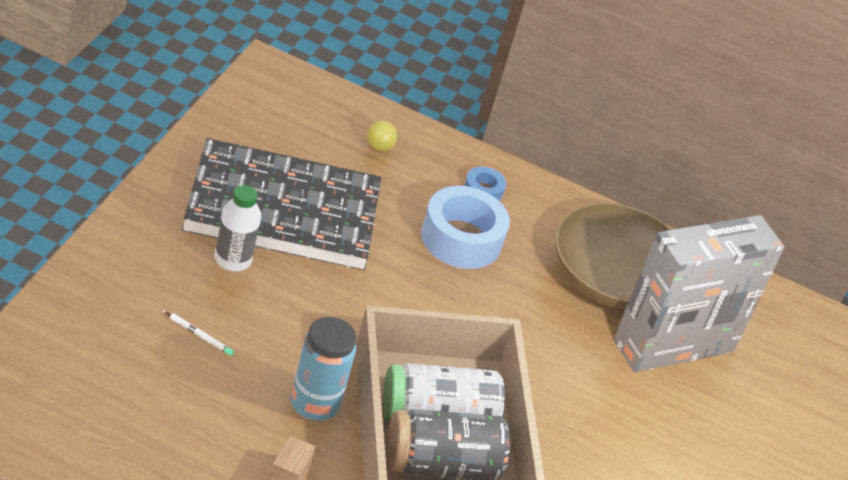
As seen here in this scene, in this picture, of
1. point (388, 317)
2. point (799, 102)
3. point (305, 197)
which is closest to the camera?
point (388, 317)

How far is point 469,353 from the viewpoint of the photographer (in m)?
2.377

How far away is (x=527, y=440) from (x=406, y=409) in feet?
0.496

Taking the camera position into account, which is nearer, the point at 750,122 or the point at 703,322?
the point at 703,322

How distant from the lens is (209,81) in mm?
3906

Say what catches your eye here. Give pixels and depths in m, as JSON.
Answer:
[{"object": "box", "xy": [697, 292], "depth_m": 2.357}, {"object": "book", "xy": [288, 202], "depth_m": 2.497}]

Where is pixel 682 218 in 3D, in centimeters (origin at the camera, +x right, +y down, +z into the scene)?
(51.1, -4.3, 363.8)

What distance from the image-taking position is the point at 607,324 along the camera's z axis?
2.489 metres

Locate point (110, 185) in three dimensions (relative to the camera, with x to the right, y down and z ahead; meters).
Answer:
(-0.617, -0.107, 3.616)

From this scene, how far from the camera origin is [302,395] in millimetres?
2232

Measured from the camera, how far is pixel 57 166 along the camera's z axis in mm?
3623

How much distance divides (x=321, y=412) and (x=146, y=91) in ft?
5.711

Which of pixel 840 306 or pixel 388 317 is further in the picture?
pixel 840 306

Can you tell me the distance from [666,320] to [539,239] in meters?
0.278

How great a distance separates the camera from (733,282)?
93.50 inches

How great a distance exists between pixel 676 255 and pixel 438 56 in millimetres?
1900

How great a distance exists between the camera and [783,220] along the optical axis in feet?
11.623

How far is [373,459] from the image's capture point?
85.19 inches
